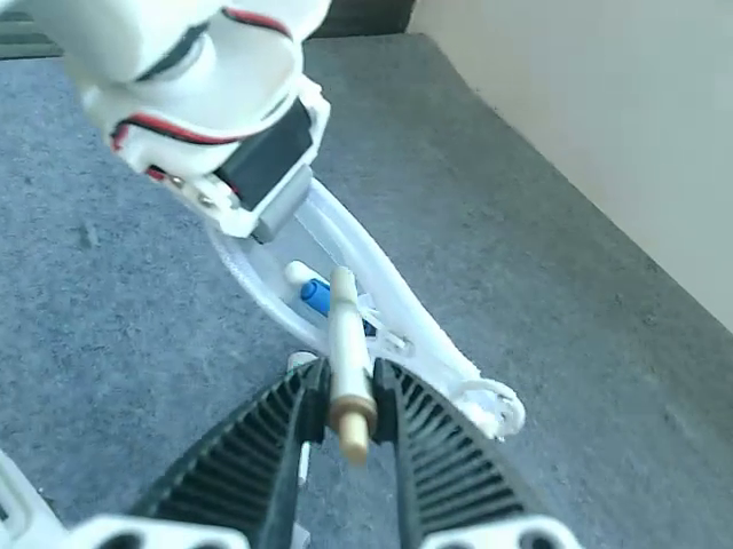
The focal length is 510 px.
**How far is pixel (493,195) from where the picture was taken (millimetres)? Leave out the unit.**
518

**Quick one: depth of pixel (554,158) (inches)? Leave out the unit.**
22

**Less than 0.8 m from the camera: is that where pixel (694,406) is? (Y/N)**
Y

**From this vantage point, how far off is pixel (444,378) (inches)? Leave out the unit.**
7

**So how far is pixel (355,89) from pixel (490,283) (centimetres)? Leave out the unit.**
30

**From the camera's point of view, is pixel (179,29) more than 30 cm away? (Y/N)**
N

